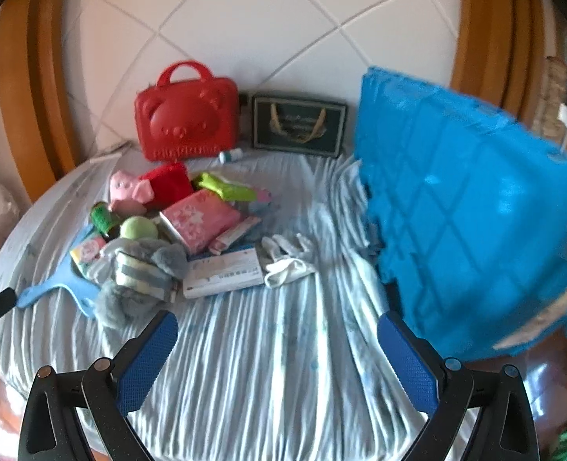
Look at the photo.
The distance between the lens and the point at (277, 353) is 27.6cm.
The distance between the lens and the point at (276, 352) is 27.6cm.
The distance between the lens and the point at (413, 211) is 22.1cm.
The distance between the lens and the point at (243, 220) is 43.7cm.
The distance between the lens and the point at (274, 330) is 30.1cm.
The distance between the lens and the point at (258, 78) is 68.0cm.
